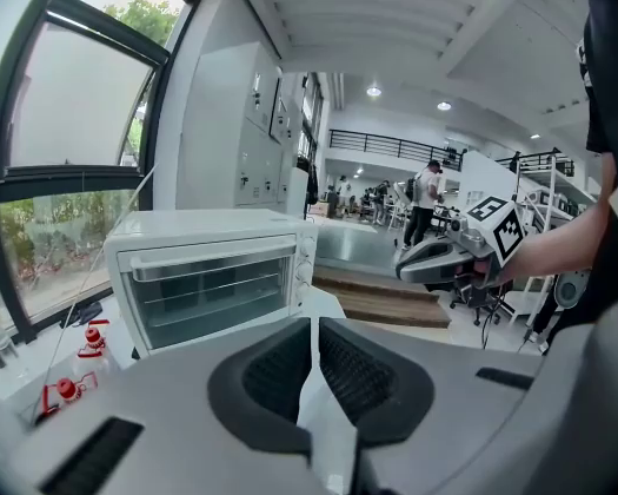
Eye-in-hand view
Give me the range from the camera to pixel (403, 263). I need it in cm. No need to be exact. It's about 25 centimeters away.
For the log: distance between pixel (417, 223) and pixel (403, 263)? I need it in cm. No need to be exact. Around 317 centimeters.
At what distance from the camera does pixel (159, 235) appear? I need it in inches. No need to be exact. Roughly 9 inches.
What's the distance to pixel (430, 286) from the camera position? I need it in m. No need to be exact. Its depth is about 0.25 meters.
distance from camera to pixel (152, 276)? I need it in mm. 252 millimeters from the camera.
